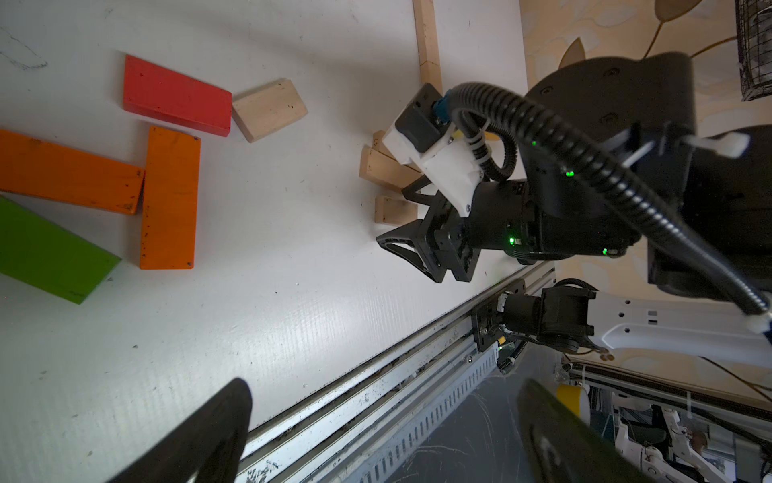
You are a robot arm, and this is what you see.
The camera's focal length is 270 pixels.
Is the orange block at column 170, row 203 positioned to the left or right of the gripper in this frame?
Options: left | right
left

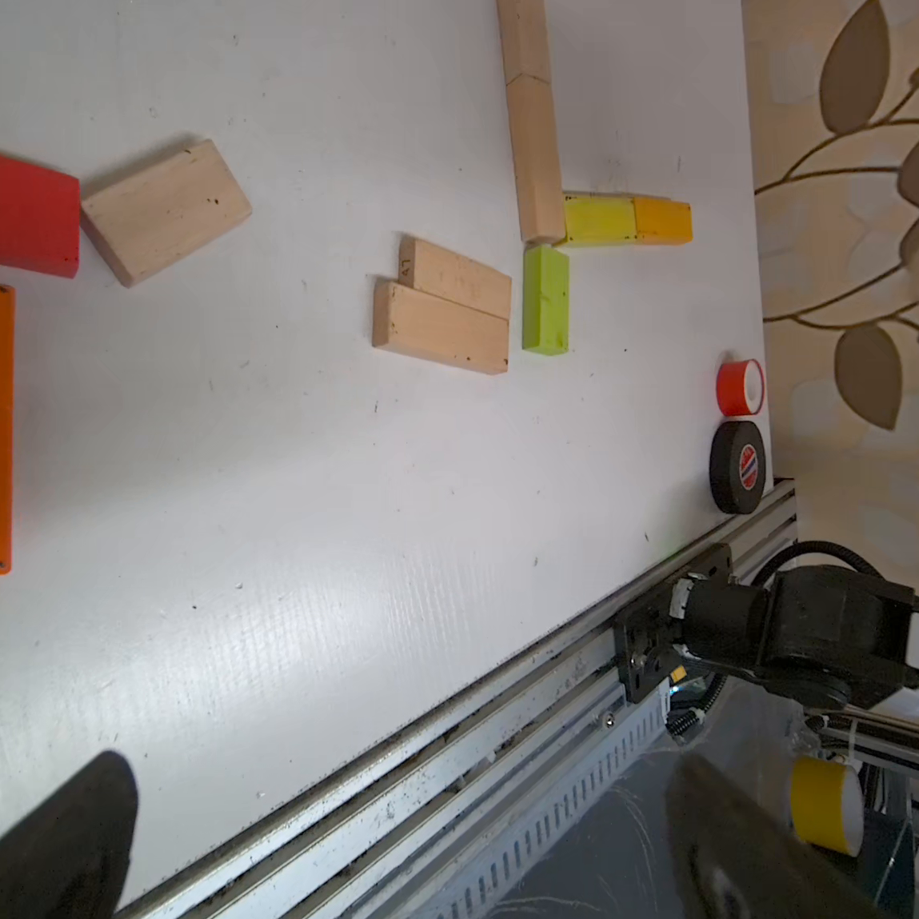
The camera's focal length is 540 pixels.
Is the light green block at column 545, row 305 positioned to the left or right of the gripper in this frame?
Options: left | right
right

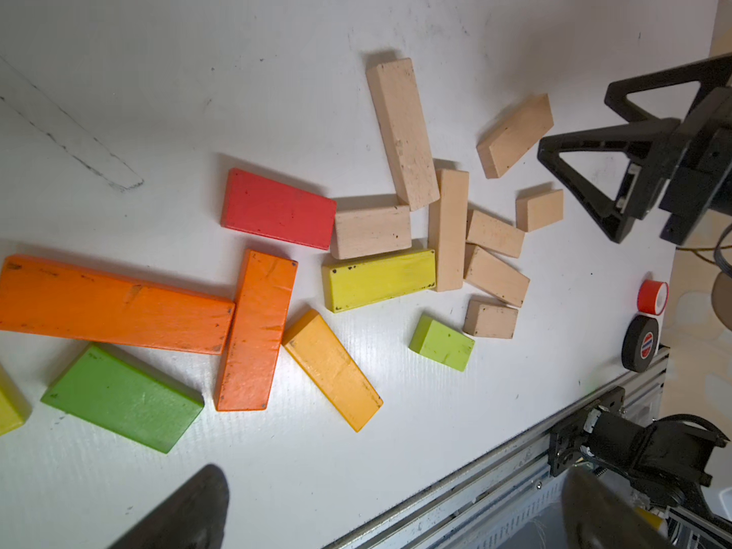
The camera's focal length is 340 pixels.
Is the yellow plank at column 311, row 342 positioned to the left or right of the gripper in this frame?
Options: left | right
left

